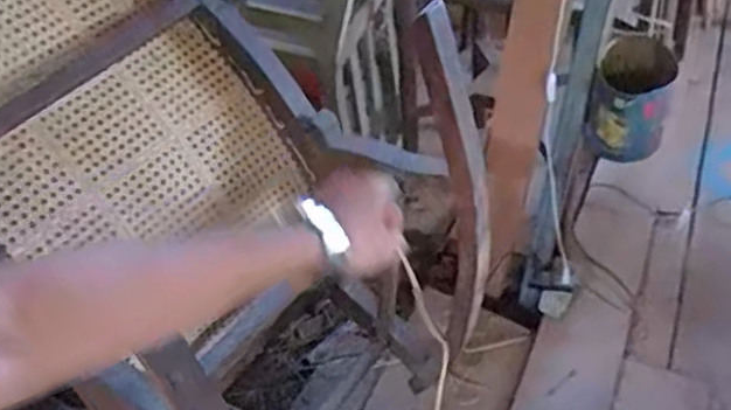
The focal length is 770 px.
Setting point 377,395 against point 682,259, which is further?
point 682,259

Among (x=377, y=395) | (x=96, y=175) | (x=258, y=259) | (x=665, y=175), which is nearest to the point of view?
(x=258, y=259)

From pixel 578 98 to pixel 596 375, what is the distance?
23.90 inches

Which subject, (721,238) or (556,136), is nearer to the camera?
(556,136)

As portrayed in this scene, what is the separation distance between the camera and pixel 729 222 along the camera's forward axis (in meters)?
2.119

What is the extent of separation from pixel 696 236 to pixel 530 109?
2.407 feet

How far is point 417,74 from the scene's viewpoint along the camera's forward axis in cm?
196.6

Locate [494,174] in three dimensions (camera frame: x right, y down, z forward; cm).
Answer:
(30.4, -7.1, 182.2)

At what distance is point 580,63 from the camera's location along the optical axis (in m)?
1.558

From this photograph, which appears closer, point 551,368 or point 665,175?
point 551,368

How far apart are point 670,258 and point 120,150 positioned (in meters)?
1.449

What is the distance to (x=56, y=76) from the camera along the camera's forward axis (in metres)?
1.177

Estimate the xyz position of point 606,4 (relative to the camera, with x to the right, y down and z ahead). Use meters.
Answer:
(0.449, -0.374, 1.451)

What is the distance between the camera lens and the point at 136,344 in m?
0.491

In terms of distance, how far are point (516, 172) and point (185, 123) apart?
82.8cm

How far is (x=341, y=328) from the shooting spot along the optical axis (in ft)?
6.320

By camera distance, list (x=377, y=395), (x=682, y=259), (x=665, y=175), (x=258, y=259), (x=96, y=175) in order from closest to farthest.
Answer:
(x=258, y=259) → (x=96, y=175) → (x=377, y=395) → (x=682, y=259) → (x=665, y=175)

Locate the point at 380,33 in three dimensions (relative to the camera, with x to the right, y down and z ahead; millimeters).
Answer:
(37, -443, 2000)

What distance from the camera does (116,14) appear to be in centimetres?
131.0

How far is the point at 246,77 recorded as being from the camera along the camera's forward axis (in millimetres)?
1352

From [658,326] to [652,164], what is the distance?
624mm

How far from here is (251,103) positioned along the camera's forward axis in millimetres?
1359

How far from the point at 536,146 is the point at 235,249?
1.322 meters
